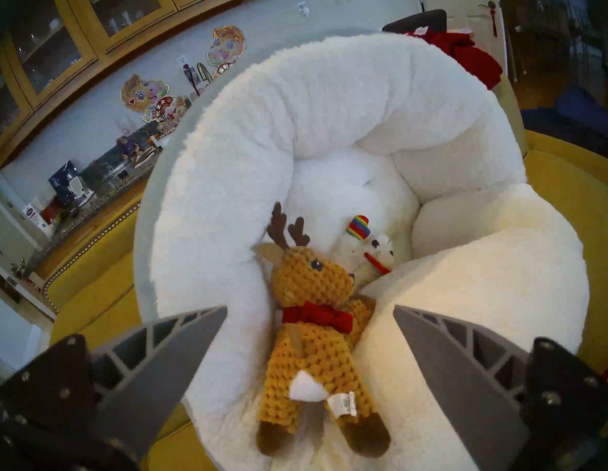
Q1. Checking: how far is the surface at (258, 440) from my camera right now? A rough figure will do.
A1. ~16 cm

Q2. the camera and the surface at (194, 119) more than 10 cm apart?
A2. yes

Q3. Find the difference in distance from the camera, the surface at (257, 31) versus the surface at (384, 380). A rough figure will do.
A3. ~130 cm

